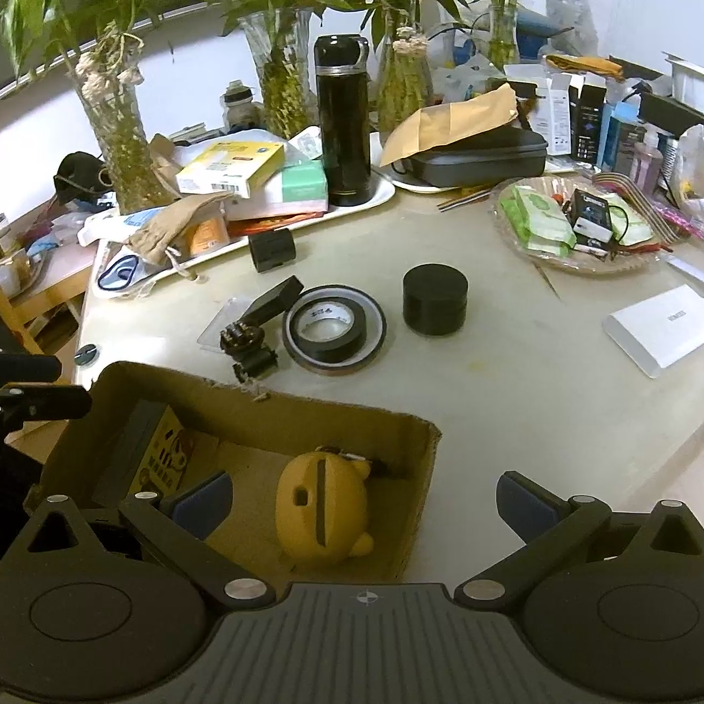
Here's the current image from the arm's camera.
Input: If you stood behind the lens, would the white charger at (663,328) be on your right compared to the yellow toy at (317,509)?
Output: yes
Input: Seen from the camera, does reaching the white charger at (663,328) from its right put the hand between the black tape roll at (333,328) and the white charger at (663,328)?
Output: no
